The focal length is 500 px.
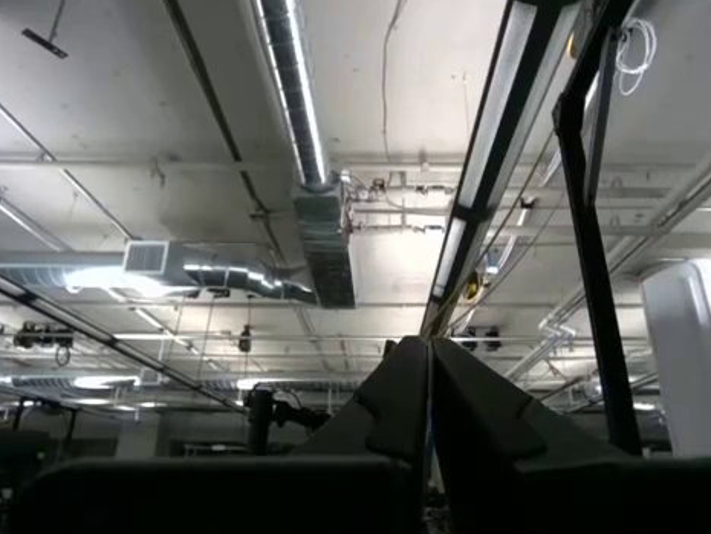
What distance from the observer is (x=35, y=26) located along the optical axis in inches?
79.20

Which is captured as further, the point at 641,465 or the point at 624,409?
the point at 624,409

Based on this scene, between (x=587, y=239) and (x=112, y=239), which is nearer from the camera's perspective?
(x=587, y=239)

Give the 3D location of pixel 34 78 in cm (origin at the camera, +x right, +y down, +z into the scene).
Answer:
(-140.3, -82.3, 222.9)

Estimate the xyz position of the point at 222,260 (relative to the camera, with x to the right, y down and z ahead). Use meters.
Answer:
(-0.900, -0.041, 3.416)

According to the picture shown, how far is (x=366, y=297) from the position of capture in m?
3.91

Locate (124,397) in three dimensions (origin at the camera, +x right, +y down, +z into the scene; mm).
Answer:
(-2248, 1269, 4916)

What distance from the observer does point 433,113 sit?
2401 millimetres

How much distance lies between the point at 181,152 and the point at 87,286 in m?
1.39

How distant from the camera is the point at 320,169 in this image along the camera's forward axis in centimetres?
253.4

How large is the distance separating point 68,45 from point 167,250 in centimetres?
149.4

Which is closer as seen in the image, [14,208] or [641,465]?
[641,465]

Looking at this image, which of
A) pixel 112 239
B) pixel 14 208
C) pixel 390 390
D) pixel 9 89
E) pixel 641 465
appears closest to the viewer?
pixel 641 465

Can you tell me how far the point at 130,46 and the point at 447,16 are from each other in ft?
4.31

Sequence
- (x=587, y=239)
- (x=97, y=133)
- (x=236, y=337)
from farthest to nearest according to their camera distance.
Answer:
(x=236, y=337)
(x=97, y=133)
(x=587, y=239)

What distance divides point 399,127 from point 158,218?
5.375 feet

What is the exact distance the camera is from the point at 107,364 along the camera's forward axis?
192.04 inches

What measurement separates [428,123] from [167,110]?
1.26 metres

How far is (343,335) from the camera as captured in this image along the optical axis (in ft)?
15.07

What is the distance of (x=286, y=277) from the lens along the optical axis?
141.17 inches

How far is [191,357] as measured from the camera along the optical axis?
4.97 m

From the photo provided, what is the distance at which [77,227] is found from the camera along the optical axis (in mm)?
3210

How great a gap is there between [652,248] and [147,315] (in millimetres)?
3864
